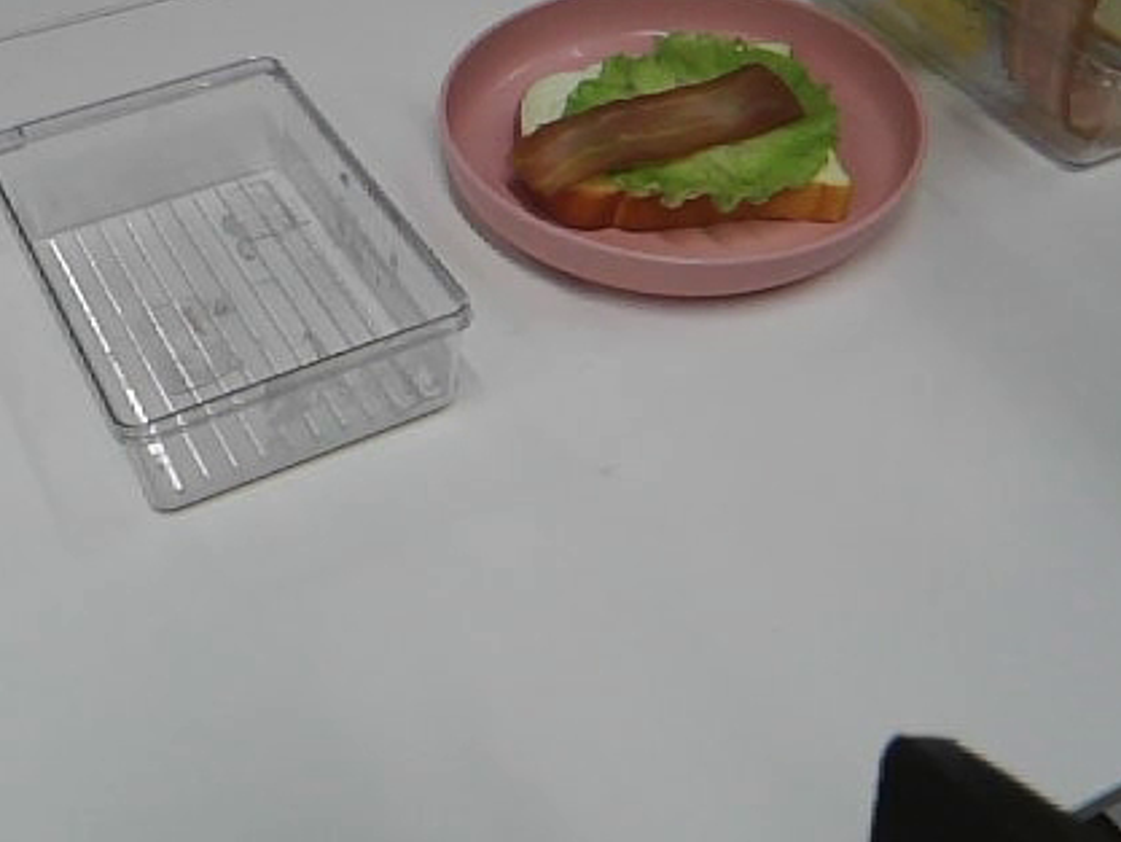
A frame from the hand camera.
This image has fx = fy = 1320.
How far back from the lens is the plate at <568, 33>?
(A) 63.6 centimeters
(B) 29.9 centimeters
A
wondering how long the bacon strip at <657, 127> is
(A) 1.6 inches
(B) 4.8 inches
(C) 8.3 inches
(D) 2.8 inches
B
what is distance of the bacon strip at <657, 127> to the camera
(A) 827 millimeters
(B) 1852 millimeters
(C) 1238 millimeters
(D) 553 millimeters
D
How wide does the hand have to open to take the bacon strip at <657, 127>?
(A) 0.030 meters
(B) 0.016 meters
A
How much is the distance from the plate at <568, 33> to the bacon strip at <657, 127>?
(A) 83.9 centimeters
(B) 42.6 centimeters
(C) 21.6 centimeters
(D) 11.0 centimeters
D
